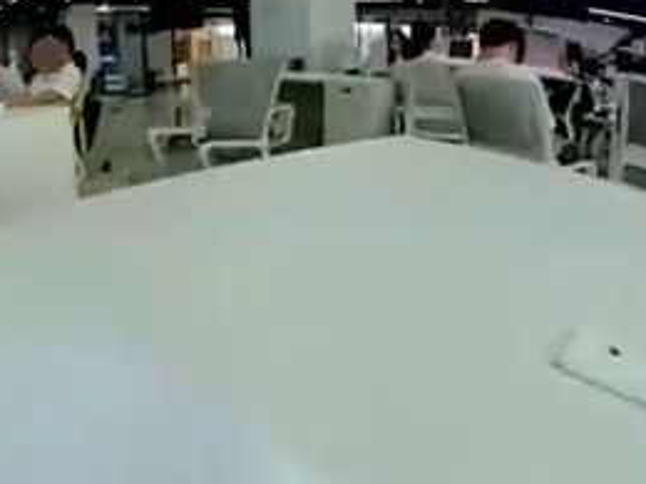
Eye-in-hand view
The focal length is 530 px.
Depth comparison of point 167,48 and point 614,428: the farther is point 167,48.
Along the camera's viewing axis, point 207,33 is 4830 mm out.
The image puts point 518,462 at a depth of 179 mm.
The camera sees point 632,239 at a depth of 462 mm.
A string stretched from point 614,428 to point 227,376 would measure 179 mm.
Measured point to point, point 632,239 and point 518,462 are 380 mm apart.
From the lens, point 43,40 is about 2150 mm away.
